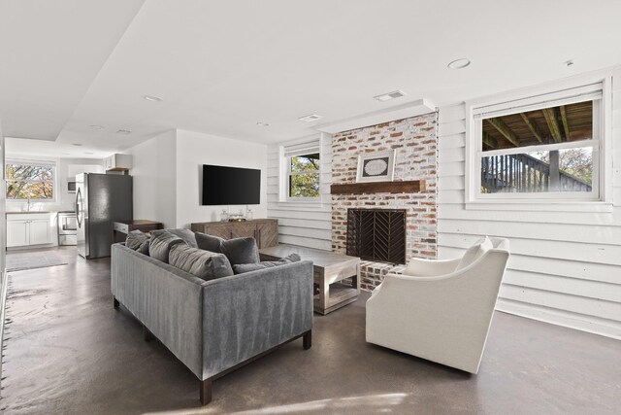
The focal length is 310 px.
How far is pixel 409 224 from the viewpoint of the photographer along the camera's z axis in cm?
411

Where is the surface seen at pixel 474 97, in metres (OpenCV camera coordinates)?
(1.86, -1.24, 3.53)

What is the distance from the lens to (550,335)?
2.83 metres

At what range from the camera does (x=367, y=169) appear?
4.57 m

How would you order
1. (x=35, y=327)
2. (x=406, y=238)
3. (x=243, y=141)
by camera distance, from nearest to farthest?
1. (x=35, y=327)
2. (x=406, y=238)
3. (x=243, y=141)

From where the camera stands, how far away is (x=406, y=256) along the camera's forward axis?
4105mm

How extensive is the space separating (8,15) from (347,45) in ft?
7.00

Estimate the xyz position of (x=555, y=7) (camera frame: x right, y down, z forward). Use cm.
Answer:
(153, -125, 195)

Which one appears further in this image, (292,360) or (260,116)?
(260,116)

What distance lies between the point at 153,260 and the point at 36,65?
5.99 ft

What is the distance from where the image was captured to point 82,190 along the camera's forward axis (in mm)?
6215

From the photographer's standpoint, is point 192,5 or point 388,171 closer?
point 192,5

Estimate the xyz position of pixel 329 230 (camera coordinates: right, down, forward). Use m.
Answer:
(0.32, 0.39, 5.26)

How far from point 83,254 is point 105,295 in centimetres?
309

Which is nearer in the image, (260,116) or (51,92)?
(51,92)

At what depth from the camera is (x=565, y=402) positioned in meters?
1.88

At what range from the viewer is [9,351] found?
242 centimetres

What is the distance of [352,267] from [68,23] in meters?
3.17

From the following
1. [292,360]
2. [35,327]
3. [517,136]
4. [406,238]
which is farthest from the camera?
[406,238]

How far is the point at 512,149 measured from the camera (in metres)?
3.48

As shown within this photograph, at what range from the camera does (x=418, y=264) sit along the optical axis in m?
3.10

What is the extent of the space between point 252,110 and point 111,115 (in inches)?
79.2

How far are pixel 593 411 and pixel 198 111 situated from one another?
4594 mm
